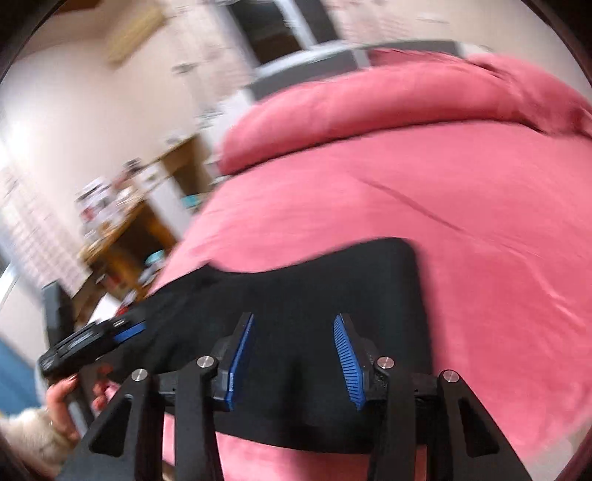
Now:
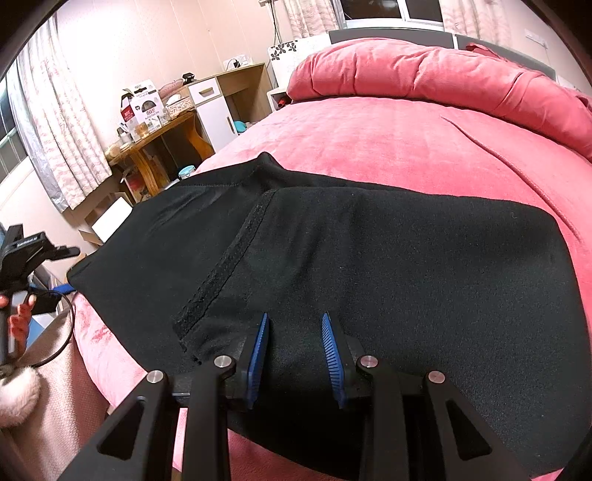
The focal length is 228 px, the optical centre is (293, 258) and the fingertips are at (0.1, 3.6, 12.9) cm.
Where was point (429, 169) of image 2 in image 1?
[325, 233]
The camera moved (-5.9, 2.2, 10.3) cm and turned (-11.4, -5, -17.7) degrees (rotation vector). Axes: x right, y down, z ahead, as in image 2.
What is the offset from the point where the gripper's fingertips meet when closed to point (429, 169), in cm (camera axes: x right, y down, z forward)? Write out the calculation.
In image 1: (325, 233)
Lens distortion: too large to triangulate
Depth ~ 20.8 cm
Right of the camera ~ 15.3 cm
Down from the camera ~ -10.0 cm
Offset = (right, down, depth) - fingertips = (15.3, -10.0, 20.8) - (0.1, 3.6, 12.9) = (15.2, -13.6, 7.9) cm
Would closing now pinch that exact spot? no
